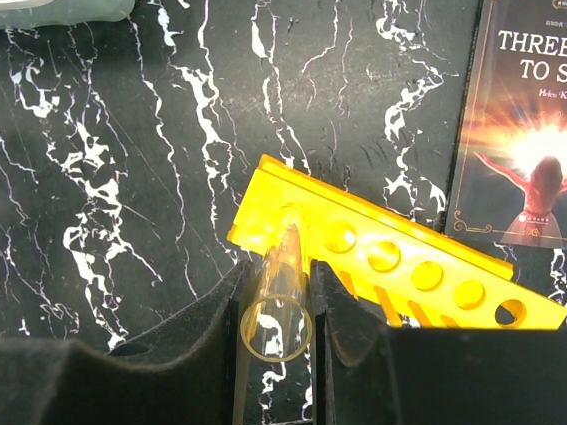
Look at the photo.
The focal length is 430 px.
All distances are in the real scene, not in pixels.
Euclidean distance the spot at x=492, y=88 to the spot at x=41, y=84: 360 mm
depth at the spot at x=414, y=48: 340 mm
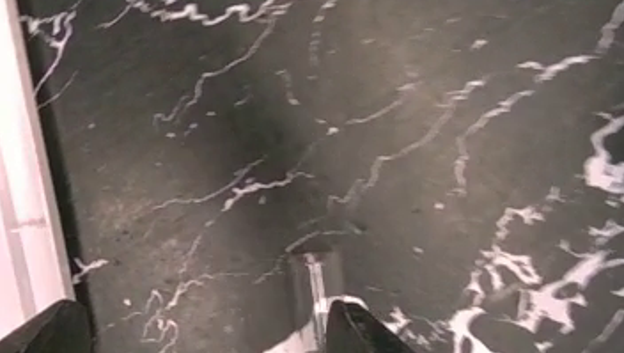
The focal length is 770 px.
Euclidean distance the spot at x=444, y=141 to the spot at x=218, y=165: 82 mm
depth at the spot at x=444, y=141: 285 mm
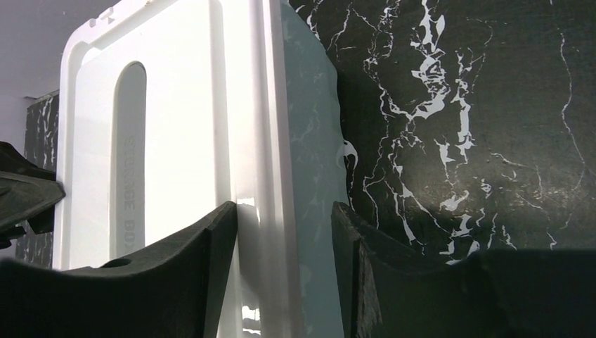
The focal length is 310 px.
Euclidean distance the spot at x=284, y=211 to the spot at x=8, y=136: 886 mm
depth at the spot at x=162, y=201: 173 mm
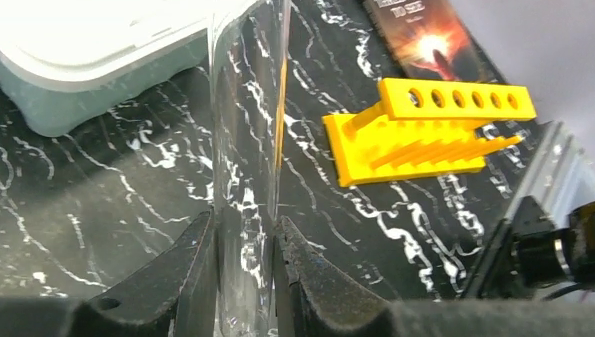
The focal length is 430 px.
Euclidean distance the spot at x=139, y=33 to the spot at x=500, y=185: 543 mm
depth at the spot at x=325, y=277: 93 mm
